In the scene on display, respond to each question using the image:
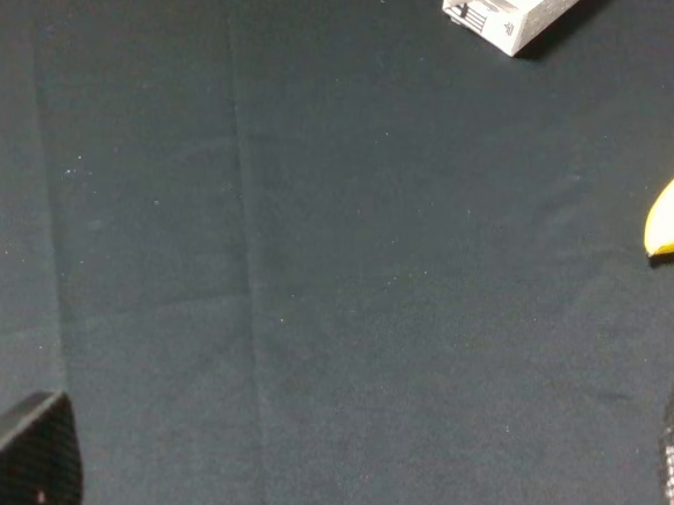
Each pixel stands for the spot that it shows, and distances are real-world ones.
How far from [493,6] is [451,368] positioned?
246mm

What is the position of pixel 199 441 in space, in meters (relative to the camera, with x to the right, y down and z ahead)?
(-0.069, 0.094, 0.352)

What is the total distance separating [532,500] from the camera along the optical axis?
0.34 meters

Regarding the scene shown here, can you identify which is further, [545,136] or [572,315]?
[545,136]

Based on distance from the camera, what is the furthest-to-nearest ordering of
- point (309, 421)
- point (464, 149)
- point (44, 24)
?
point (44, 24), point (464, 149), point (309, 421)

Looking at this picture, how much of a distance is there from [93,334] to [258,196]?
123mm

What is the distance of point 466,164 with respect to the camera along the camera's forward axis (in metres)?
0.44

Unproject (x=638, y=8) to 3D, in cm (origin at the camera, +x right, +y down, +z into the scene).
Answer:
(21.5, -17.4, 50.7)

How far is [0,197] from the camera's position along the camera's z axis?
428 mm

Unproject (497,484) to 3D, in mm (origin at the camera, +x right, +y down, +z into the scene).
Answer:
(78, 112, 341)

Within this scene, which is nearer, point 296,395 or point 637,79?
point 296,395

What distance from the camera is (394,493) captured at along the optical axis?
33.9 centimetres

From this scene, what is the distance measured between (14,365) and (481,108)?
1.040 feet

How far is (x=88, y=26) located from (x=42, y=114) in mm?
83

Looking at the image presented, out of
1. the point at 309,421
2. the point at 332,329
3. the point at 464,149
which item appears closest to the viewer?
the point at 309,421

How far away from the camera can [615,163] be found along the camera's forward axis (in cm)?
43.8

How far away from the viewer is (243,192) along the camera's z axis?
42.9 centimetres

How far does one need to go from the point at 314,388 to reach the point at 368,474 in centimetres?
5.1

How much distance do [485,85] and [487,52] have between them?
0.098 ft

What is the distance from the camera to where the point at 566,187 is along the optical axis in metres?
0.43

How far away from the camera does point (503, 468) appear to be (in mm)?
345

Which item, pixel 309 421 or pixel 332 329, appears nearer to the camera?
pixel 309 421

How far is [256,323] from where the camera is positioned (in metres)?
0.39
